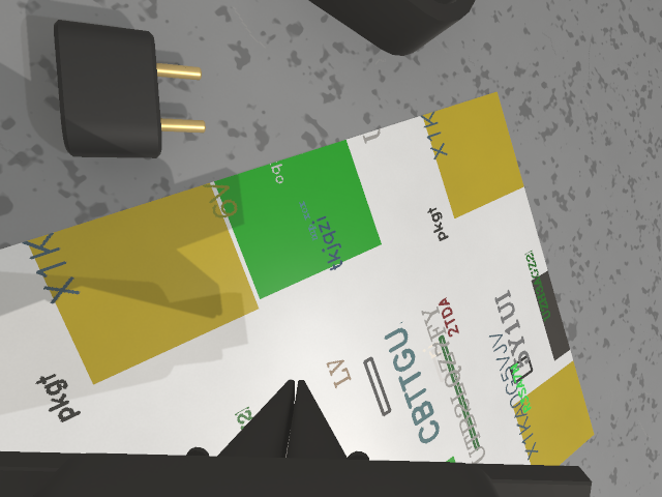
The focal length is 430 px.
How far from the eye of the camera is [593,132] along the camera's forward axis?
26.5 cm

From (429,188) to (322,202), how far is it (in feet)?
0.19

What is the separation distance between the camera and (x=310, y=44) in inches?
7.35

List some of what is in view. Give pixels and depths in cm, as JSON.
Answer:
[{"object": "plug", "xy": [114, 91], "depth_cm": 13.5}]

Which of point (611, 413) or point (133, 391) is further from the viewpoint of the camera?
point (611, 413)

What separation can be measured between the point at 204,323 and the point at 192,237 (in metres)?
0.03

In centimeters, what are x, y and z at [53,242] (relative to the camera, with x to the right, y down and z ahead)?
(-9.4, -0.2, 14.6)

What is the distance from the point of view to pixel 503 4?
0.769 ft

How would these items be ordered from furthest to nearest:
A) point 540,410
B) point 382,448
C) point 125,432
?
1. point 540,410
2. point 382,448
3. point 125,432

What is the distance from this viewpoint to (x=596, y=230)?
10.43 inches

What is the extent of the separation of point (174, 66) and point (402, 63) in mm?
108

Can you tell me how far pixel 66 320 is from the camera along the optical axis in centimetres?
14.7

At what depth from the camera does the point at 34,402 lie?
0.470 ft

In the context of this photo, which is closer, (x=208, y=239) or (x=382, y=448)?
(x=208, y=239)

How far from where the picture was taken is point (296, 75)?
0.18m

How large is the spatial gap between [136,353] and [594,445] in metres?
0.27

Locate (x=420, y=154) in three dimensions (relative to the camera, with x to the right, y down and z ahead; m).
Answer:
(0.043, -0.045, 0.210)

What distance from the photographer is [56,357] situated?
14.6cm
